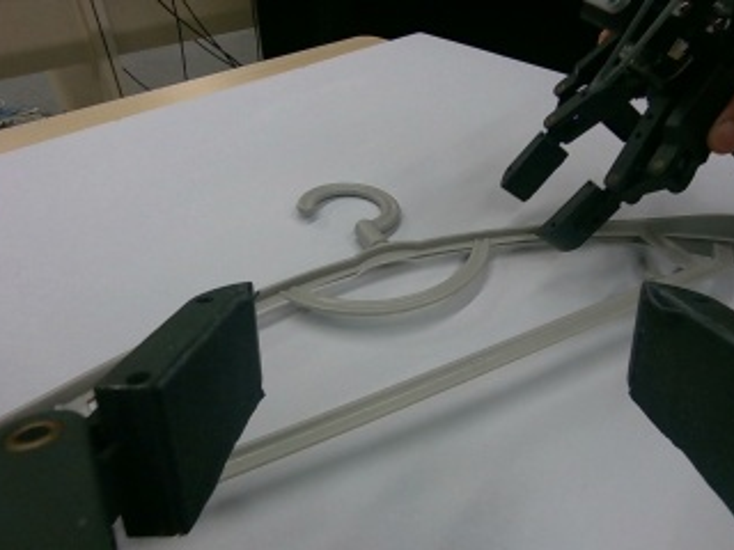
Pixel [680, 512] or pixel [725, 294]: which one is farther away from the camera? pixel [725, 294]
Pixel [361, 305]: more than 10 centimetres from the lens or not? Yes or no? yes
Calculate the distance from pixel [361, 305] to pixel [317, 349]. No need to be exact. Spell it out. three centimetres
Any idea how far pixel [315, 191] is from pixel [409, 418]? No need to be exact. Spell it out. seventeen centimetres
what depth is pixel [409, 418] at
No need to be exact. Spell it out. twenty-one centimetres
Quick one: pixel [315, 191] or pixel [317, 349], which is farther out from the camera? pixel [315, 191]
